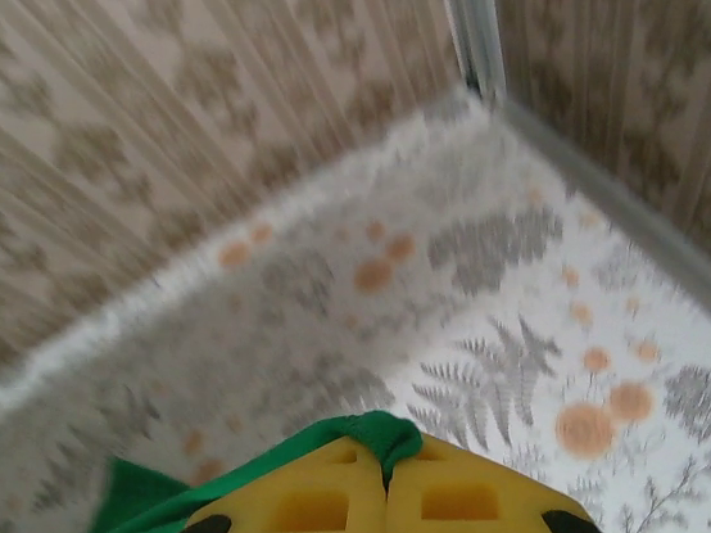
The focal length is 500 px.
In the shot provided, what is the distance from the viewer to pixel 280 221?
592 mm

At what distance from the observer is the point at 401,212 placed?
1.760ft

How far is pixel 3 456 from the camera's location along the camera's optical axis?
561 mm

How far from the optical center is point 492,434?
0.392 m

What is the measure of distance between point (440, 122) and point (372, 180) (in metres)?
0.107

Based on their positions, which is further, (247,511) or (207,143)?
(207,143)

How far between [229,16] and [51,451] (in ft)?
1.576

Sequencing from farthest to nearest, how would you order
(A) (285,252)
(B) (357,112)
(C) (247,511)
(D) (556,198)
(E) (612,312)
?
(B) (357,112)
(A) (285,252)
(D) (556,198)
(E) (612,312)
(C) (247,511)

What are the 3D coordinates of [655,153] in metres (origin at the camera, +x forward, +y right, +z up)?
(0.426, 0.264, 0.100)

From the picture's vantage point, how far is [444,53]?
0.601m

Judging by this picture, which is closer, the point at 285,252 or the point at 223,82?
the point at 223,82

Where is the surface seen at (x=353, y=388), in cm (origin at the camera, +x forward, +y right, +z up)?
(45.5, -0.1, -11.0)

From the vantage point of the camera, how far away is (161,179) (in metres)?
0.563

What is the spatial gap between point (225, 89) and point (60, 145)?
0.167 m

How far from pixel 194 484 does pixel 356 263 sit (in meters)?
0.258

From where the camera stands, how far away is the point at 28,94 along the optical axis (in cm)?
45.2

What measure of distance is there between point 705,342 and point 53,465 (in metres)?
0.622

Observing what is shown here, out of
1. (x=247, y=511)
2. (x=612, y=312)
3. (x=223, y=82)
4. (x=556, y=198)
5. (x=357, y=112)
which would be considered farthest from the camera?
(x=357, y=112)

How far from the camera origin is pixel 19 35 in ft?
1.376

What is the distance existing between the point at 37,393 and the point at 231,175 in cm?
33.6

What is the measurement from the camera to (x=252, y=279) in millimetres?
562

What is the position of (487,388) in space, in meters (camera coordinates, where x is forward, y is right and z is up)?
(0.412, 0.109, -0.101)

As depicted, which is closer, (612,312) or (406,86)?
(612,312)
